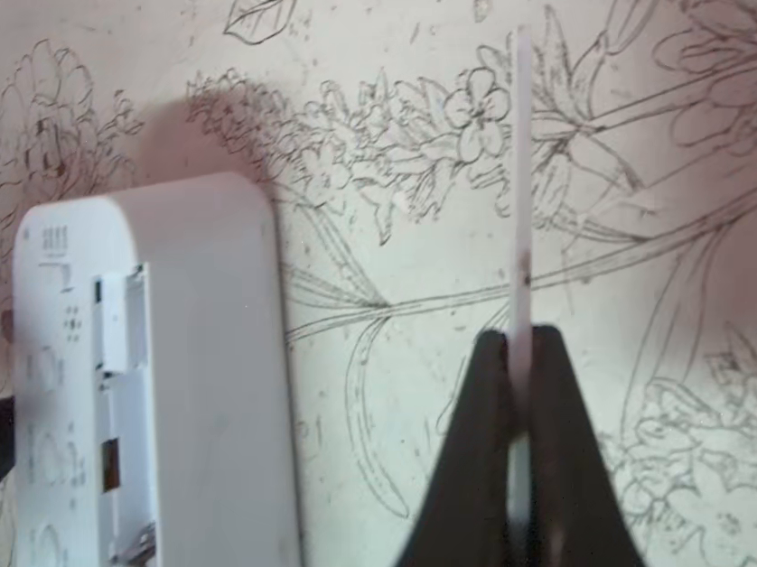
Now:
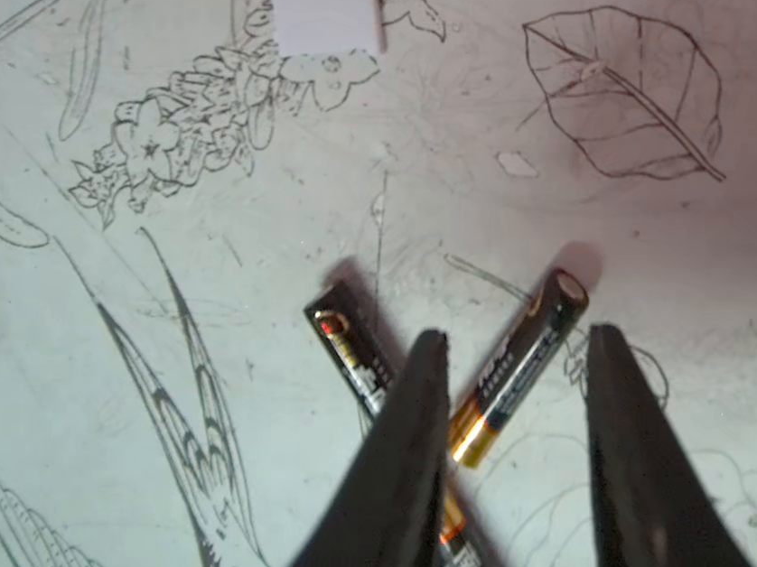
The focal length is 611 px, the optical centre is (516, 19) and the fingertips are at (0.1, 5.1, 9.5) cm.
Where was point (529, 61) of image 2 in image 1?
out of view
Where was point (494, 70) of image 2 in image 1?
out of view
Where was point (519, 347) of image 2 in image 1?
out of view
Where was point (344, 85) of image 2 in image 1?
[740, 555]
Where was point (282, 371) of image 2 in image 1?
out of view
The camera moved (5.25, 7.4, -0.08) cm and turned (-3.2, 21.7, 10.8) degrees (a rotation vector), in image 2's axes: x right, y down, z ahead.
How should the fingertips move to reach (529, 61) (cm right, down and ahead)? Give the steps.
In image 1: out of view, so can't triangulate
Depth ≈ 13.4 cm
Right of the camera = (x - centre x) × depth / focal length = (529 - 516) × 13.4 / 611 = 0.3 cm
Down from the camera = (y - centre y) × depth / focal length = (61 - 19) × 13.4 / 611 = 0.9 cm
From the fingertips = (right, down, depth) - fingertips = (0.3, 0.9, 13.4) - (0.1, 5.1, 9.5) = (0.2, -4.2, 3.9) cm
If I closed now, would that point be between the fingertips? no
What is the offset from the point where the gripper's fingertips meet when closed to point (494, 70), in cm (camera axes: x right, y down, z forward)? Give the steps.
In image 1: out of view, so can't triangulate
Depth ≈ 13.5 cm
Right of the camera = (x - centre x) × depth / focal length = (494 - 516) × 13.5 / 611 = -0.5 cm
Down from the camera = (y - centre y) × depth / focal length = (70 - 19) × 13.5 / 611 = 1.1 cm
From the fingertips = (right, down, depth) - fingertips = (-0.5, 1.1, 13.5) - (0.1, 5.1, 9.5) = (-0.6, -4.0, 4.0) cm
If I closed now, would that point be between the fingertips? no
